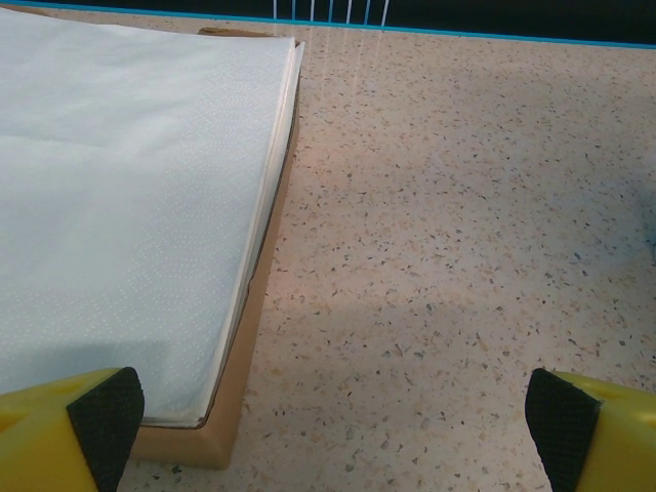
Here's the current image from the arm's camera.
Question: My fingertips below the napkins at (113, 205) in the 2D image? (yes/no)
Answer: Yes.

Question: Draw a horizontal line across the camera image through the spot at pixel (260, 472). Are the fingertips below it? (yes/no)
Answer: No.

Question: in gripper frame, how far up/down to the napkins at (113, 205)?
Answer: 2.3 centimeters up.

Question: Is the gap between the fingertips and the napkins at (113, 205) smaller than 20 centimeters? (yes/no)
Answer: Yes.

